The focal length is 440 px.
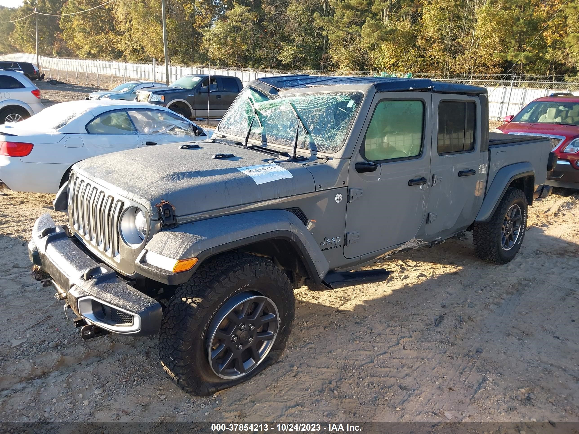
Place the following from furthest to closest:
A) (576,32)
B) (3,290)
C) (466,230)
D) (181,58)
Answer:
(181,58) > (576,32) > (466,230) > (3,290)

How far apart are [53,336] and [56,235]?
2.78 feet

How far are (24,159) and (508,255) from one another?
249 inches

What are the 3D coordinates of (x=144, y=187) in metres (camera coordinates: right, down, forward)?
(-0.91, -0.19, 2.79)

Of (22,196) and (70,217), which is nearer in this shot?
(70,217)

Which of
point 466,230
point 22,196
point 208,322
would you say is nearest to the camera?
point 208,322

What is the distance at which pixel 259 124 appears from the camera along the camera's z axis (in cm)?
400

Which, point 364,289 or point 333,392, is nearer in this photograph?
point 333,392

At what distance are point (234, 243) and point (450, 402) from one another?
1.83 m

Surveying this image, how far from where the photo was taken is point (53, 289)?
13.7 feet

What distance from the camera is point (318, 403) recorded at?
2.93 m

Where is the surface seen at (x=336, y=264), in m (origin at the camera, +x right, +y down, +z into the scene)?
(0.38, 0.38, 3.53)

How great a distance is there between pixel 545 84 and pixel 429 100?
2333 centimetres

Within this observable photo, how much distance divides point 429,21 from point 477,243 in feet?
110

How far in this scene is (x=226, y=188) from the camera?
284cm

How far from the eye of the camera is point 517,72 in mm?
31594

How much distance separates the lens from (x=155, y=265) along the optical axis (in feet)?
8.20

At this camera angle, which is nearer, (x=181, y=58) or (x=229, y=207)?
(x=229, y=207)

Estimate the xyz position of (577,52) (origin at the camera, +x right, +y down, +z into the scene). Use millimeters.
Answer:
(17918, -10256, 27516)

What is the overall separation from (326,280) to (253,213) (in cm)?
81

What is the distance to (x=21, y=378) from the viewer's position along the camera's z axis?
305 centimetres

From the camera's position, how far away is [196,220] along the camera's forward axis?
271 centimetres

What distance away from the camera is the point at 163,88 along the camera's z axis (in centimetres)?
1575
